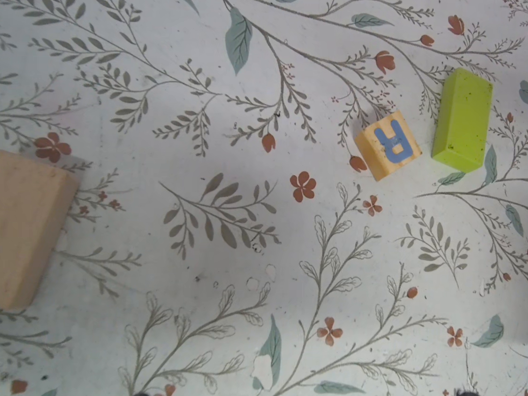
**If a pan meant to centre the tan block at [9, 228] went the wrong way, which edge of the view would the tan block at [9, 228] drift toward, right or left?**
left

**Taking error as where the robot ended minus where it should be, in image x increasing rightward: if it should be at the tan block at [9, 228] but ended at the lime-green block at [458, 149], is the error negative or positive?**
positive

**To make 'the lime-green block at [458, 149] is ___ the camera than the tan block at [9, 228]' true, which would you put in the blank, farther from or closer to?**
farther from

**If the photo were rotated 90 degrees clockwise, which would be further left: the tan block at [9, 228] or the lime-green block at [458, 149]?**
the tan block

